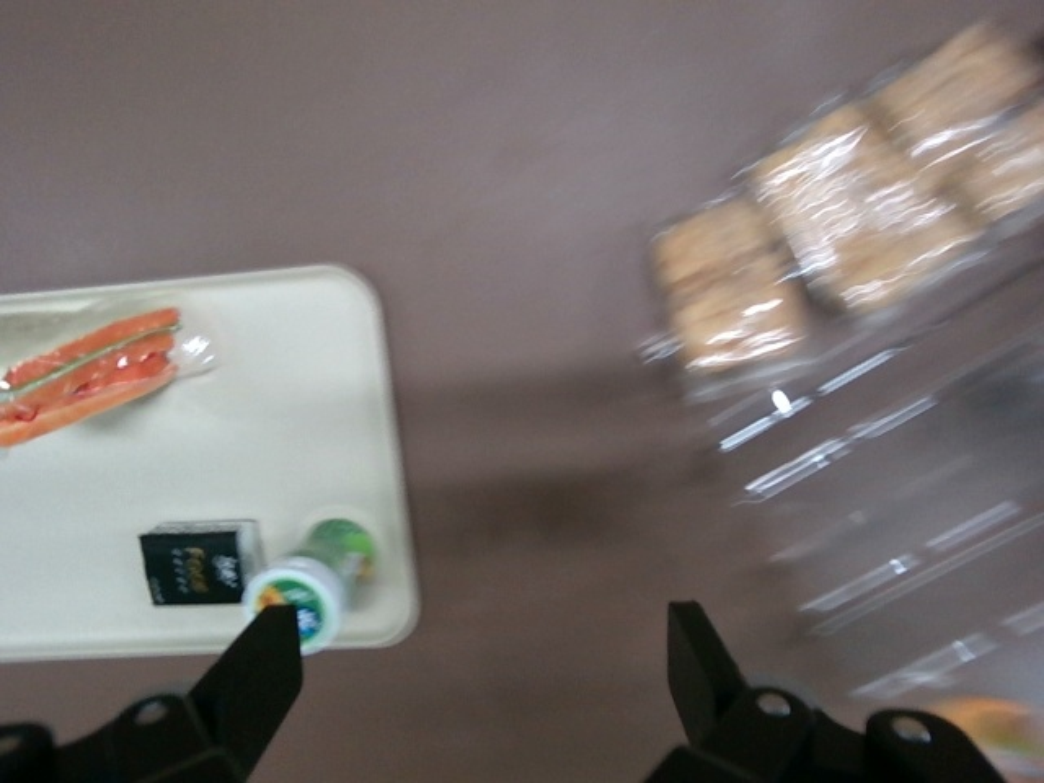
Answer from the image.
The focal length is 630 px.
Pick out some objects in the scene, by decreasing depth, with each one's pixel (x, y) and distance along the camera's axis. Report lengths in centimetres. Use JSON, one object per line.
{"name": "white tray", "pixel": [294, 423], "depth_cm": 42.8}
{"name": "small black box", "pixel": [186, 563], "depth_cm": 42.1}
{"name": "clear plastic container", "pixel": [906, 557], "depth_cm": 41.6}
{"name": "wrapped sandwich", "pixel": [61, 369], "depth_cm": 35.3}
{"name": "packaged brown bread", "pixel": [720, 269], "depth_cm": 35.3}
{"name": "packaged brown bread", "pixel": [862, 227], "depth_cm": 34.4}
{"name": "packaged brown bread", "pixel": [943, 105], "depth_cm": 33.5}
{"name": "packaged brown bread", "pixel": [1002, 176], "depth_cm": 32.1}

